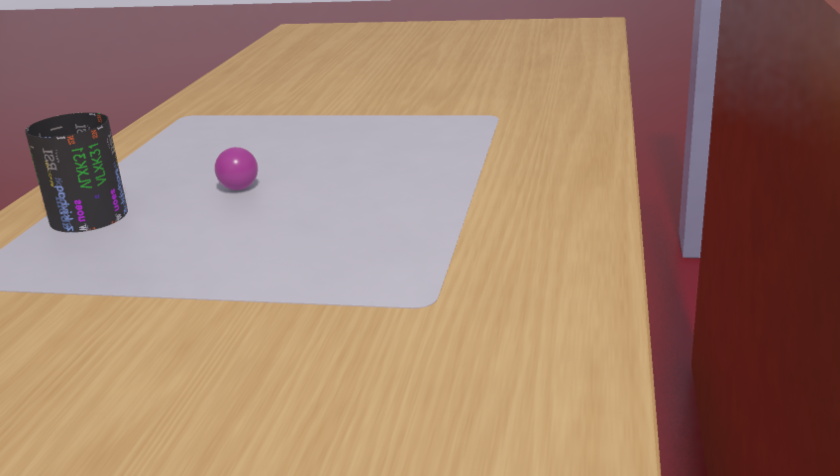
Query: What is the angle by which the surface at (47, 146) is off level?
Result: about 90 degrees
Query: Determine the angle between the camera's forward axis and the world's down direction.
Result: about 65 degrees
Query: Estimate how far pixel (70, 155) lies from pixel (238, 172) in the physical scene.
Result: about 14 centimeters
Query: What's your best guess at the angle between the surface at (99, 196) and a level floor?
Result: about 90 degrees
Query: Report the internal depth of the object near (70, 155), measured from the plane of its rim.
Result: about 8 centimeters
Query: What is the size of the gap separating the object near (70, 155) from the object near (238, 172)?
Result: about 8 centimeters
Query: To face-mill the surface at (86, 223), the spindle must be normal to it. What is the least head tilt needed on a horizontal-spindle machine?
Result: about 0 degrees
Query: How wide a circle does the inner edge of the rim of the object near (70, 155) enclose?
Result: about 7 centimeters
